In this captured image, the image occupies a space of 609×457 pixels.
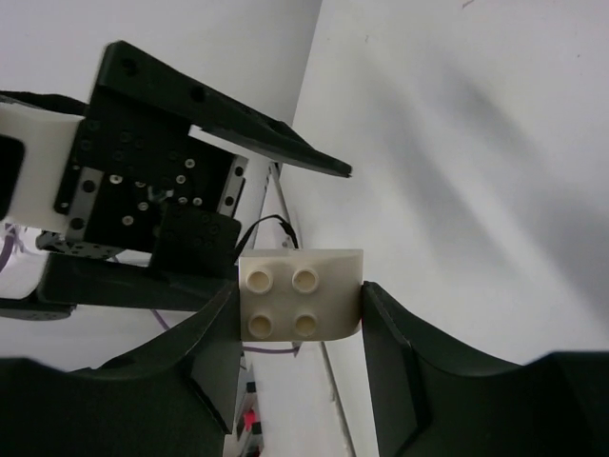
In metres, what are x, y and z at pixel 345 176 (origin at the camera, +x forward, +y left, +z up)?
(0.183, -0.017, 0.028)

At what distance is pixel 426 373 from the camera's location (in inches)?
2.60

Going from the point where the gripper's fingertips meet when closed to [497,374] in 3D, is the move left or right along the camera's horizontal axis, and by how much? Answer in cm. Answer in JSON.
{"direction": "right", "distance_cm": 2.4}

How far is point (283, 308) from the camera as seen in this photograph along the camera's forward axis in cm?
13.4

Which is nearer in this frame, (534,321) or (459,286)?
(534,321)

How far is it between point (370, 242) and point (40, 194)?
333 millimetres

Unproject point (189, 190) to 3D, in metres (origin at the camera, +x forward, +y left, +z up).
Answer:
(0.219, 0.071, 0.025)

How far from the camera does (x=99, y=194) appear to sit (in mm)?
194

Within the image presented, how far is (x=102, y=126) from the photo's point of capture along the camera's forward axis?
7.09 inches

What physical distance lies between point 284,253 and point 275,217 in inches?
27.51

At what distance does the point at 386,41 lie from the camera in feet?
1.35

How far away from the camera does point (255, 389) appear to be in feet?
3.38

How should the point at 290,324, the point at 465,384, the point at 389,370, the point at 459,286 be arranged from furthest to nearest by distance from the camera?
1. the point at 459,286
2. the point at 290,324
3. the point at 389,370
4. the point at 465,384

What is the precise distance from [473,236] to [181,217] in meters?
0.21

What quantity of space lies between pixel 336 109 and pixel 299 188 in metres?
0.19

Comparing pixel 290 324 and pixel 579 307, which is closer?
pixel 290 324

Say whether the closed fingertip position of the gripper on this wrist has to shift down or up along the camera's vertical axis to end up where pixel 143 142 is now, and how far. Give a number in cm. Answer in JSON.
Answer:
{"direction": "up", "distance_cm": 6.8}

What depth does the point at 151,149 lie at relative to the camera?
19.5 cm

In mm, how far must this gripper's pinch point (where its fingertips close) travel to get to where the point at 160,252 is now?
105

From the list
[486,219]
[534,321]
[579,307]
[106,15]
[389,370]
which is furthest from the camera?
[106,15]

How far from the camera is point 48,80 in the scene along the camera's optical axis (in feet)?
2.11

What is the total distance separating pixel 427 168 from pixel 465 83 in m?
0.08

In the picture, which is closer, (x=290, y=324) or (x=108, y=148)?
(x=290, y=324)

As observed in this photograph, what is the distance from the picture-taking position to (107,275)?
180 millimetres

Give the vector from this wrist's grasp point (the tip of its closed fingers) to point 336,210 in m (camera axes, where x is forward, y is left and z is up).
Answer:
(0.388, -0.038, 0.054)

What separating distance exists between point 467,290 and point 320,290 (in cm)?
20.3

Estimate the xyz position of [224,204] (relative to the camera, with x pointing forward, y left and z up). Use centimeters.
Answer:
(23.2, 5.4, 1.8)
